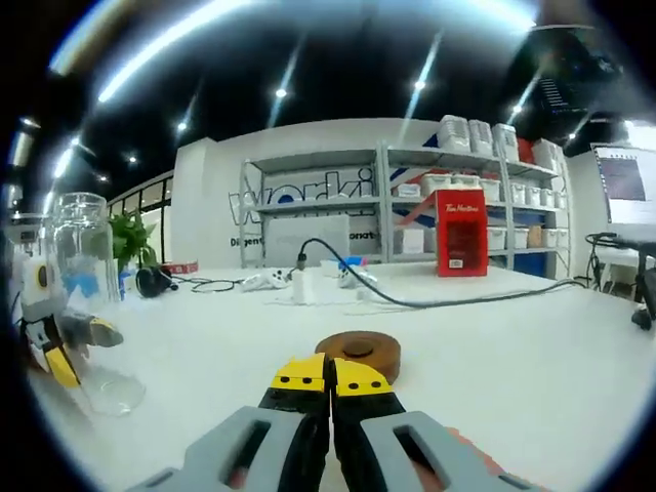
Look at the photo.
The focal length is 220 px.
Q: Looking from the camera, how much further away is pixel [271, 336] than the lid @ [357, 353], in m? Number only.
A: 0.10
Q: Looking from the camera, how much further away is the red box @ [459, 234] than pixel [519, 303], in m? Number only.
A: 0.29
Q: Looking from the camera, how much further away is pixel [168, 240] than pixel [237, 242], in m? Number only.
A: 0.44
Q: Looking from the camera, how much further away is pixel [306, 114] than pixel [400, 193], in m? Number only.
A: 0.58
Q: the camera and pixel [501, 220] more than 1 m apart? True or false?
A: True
